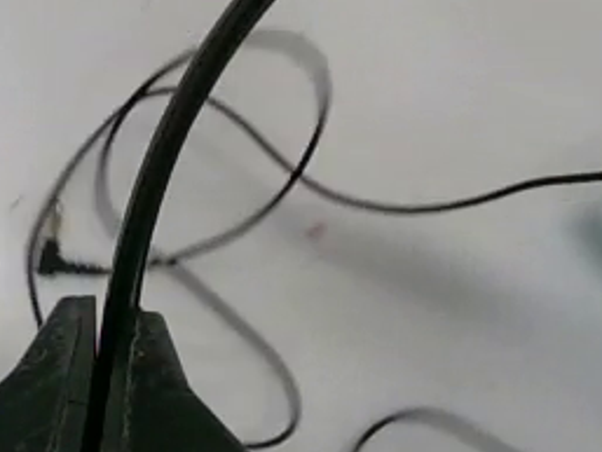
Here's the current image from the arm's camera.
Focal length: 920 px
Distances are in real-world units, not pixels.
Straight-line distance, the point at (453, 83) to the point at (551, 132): 5.1 centimetres.
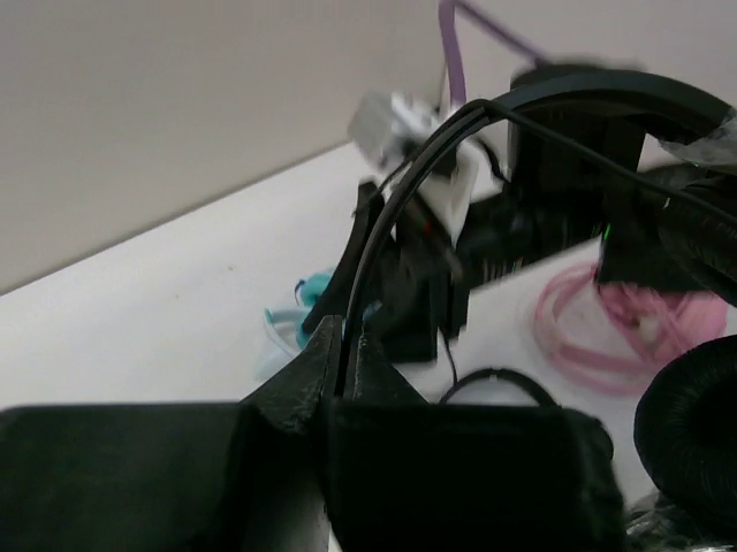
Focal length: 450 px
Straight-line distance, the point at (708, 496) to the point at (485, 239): 15.8 centimetres.
